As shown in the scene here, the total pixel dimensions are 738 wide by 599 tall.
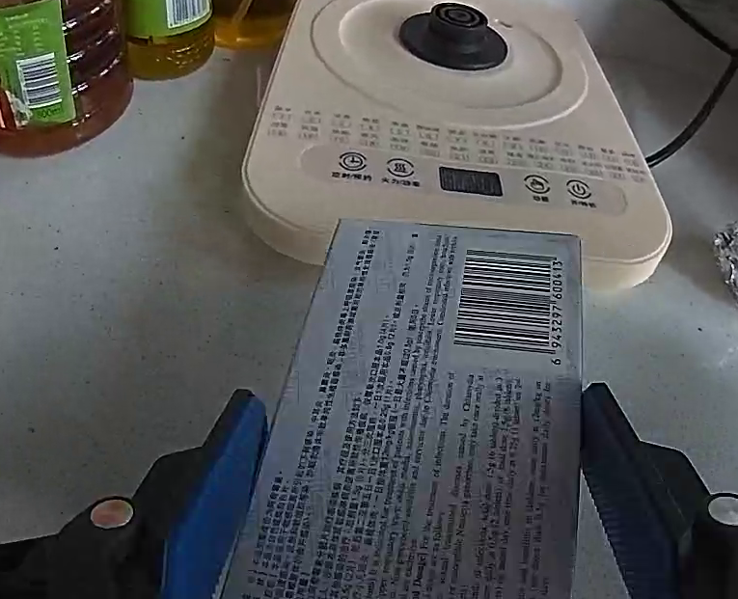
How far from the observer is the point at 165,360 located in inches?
7.48

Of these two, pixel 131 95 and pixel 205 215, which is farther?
pixel 131 95

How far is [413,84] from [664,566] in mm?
231

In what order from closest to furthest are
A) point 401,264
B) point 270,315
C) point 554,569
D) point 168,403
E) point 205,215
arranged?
point 554,569 → point 401,264 → point 168,403 → point 270,315 → point 205,215

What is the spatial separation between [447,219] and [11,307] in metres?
0.165

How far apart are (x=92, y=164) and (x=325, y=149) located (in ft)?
0.360

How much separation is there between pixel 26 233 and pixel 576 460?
0.710ft

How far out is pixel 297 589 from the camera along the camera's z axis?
3.77 inches

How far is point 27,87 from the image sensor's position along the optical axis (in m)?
0.208

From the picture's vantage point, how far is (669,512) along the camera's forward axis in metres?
0.074

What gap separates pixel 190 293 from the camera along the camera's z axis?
8.15 inches

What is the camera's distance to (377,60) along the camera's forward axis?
0.264 metres

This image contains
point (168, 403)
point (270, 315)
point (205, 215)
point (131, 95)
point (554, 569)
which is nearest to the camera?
point (554, 569)

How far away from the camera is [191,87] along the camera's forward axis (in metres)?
0.282

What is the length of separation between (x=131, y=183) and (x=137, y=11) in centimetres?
9.2

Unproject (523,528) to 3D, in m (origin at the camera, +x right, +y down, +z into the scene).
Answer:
(0.027, 0.042, 0.100)

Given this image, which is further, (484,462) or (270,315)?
(270,315)

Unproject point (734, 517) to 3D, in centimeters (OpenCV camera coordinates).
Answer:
(5.1, 3.2, 6.9)

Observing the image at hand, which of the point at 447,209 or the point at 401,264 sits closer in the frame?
the point at 401,264

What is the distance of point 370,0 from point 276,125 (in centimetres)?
12.9

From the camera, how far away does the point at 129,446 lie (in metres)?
0.170

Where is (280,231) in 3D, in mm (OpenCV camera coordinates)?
(-30, -22, 198)

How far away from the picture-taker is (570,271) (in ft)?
0.445
